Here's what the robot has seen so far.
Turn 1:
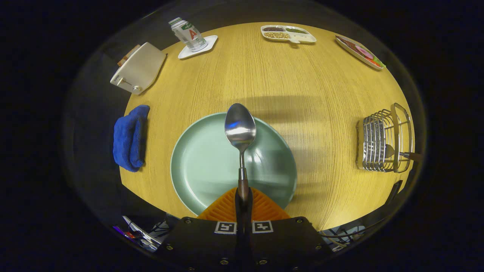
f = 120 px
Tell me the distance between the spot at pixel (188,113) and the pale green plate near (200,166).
about 12.7 cm

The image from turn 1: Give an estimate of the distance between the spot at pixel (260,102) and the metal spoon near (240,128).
about 8.6 cm

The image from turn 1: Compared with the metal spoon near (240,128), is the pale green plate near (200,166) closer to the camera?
no

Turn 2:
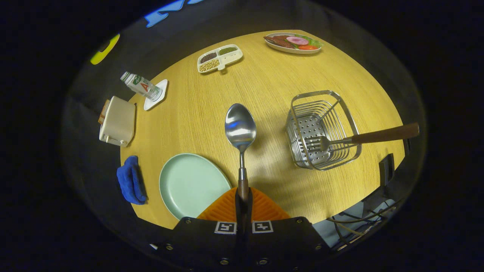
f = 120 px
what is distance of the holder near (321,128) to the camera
about 20.6 cm

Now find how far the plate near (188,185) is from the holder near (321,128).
about 31.1 cm

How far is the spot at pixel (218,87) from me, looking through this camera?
about 30.1 cm

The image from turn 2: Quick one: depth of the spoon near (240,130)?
about 14.4 cm

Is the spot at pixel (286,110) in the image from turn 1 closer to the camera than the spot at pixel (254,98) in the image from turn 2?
yes

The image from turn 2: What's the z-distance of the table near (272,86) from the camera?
about 26.5 cm

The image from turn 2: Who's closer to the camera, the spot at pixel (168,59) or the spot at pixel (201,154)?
the spot at pixel (201,154)

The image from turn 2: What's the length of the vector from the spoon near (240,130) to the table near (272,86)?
about 19.2 cm

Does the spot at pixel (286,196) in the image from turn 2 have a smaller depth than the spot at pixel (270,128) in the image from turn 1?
no

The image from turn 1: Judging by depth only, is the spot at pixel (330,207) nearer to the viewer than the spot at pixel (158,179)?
yes

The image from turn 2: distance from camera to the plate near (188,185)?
about 23.1 cm

